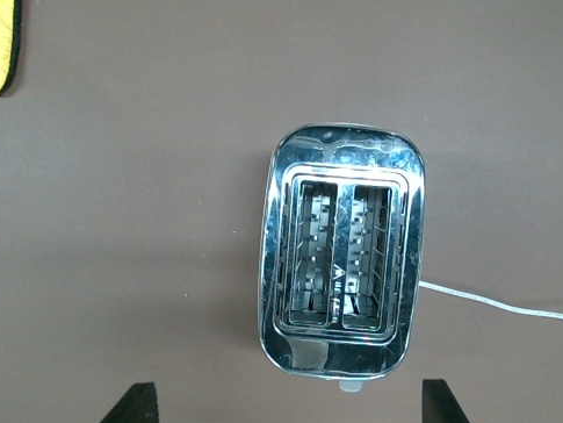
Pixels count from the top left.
Is pixel (397,353) in front of pixel (100,81), as seen from the camera?
Yes

what is distance of pixel (434,12) to the camera
58.4 centimetres

what depth is pixel (0,192) at
64.7 centimetres

Let me check the distance from pixel (0,192) to pixel (408,415).
64.1 centimetres

Find the distance between pixel (246,388) and the camera.
62.4 centimetres

